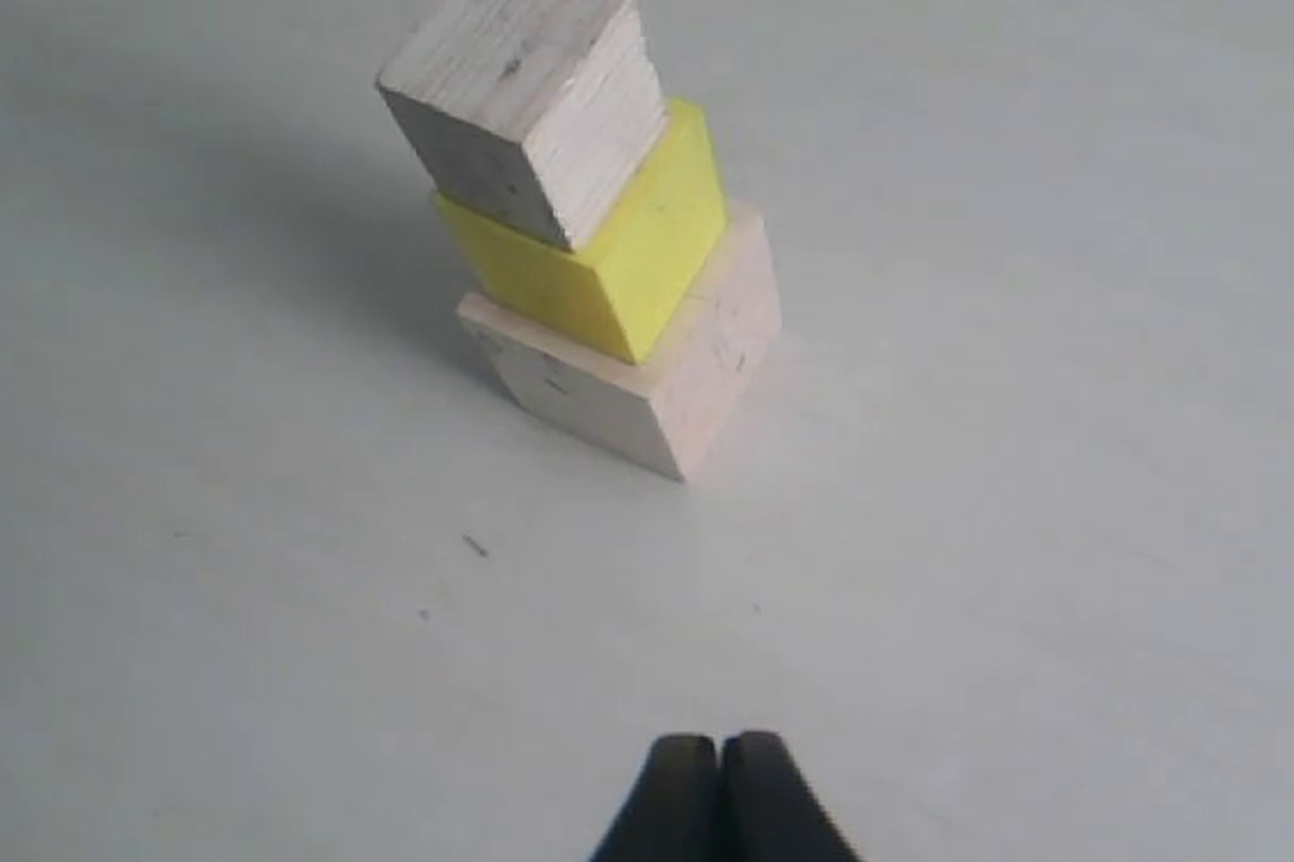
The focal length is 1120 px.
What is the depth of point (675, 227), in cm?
34.9
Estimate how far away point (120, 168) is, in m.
0.552
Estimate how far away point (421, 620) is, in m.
0.439
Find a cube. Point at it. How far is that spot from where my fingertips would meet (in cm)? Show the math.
Where the fingertips would meet: at (721, 821), depth ≈ 12.0 cm
Cube: at (529, 101), depth ≈ 27.9 cm
Ahead = object depth - fingertip depth = 27.9 - 12.0 = 15.9 cm
Right of the fingertips ≈ -4.5 cm
Down from the fingertips ≈ -13.3 cm
Total distance = sqrt(ahead^2 + right^2 + down^2) = sqrt(15.9^2 + (-4.5)^2 + (-13.3)^2) = 21.2 cm
